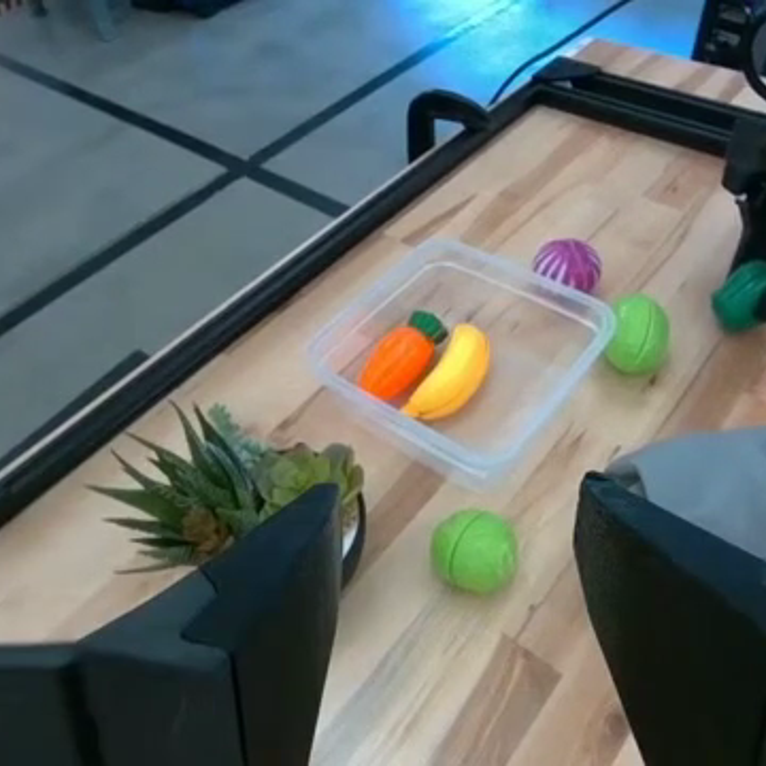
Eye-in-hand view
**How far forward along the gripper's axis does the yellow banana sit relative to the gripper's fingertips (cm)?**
38.1

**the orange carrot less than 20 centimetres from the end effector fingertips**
No.

